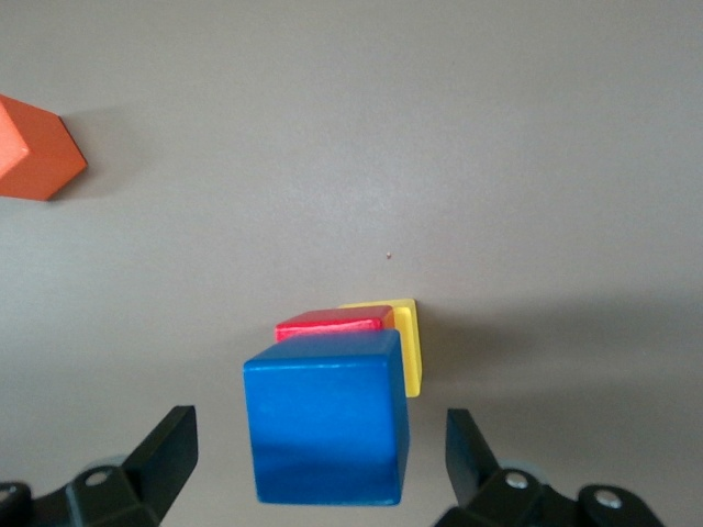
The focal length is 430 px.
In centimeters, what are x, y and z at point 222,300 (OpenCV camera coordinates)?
(-9.4, 2.5, 30.2)

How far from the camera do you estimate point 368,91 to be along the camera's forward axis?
10.85 inches

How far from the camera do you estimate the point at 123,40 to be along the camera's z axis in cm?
31.0

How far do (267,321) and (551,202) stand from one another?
0.656 feet

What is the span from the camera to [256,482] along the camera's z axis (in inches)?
5.66

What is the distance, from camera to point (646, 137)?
0.245 meters

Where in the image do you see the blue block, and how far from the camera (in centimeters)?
(326, 415), 13.7 centimeters

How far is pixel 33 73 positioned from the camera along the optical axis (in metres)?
0.327

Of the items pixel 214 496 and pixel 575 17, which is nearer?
pixel 575 17

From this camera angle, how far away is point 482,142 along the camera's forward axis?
0.263 metres

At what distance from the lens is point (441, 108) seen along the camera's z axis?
26.7cm

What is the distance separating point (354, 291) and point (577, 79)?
18.7cm

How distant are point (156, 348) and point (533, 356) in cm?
26.3

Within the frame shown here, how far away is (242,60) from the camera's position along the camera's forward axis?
29.3 cm

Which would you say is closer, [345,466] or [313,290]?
[345,466]

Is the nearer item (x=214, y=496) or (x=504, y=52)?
(x=504, y=52)

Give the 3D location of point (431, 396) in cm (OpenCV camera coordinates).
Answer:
(5.0, 8.5, 27.4)

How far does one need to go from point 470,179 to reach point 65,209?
30.2cm
